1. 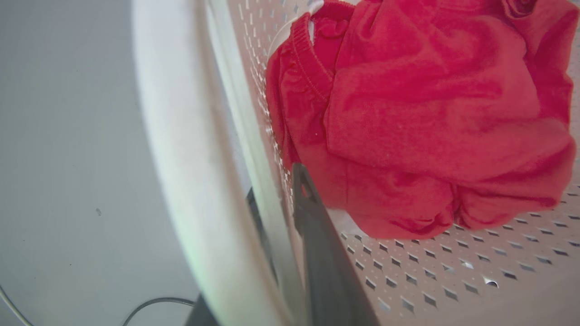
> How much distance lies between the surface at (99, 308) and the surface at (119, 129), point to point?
34 cm
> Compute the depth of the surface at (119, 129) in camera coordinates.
39 cm
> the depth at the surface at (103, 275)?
40 cm
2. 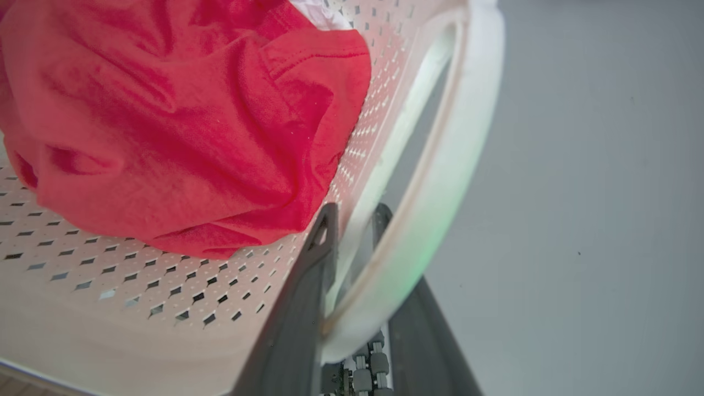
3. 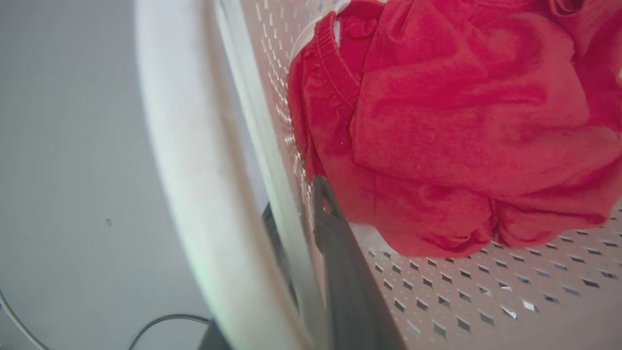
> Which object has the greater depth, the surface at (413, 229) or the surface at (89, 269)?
The surface at (89, 269)
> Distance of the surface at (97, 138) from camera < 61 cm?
Yes
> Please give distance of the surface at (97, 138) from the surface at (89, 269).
23 cm
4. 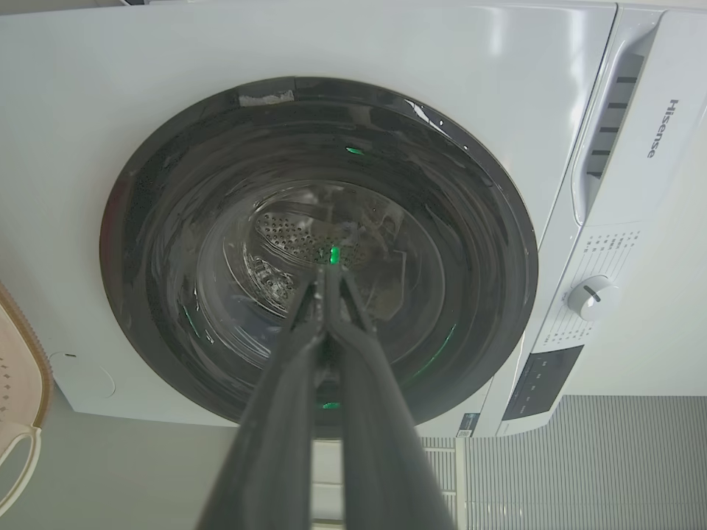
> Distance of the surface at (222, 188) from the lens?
37 cm
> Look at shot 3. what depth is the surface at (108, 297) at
40 cm
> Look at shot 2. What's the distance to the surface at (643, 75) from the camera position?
41 cm
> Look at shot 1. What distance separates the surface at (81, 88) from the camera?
40 cm
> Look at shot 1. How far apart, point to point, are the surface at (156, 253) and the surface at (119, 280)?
10 cm
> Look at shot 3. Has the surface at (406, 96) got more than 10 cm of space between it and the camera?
Yes
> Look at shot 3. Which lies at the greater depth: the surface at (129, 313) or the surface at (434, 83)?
The surface at (129, 313)
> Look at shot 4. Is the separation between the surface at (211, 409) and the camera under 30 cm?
No
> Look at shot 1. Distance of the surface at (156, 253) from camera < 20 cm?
No
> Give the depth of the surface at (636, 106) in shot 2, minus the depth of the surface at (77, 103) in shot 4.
7 cm
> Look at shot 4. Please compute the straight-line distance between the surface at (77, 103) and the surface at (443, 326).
48 cm
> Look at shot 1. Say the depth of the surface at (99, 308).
40 cm
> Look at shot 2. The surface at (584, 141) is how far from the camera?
42 cm
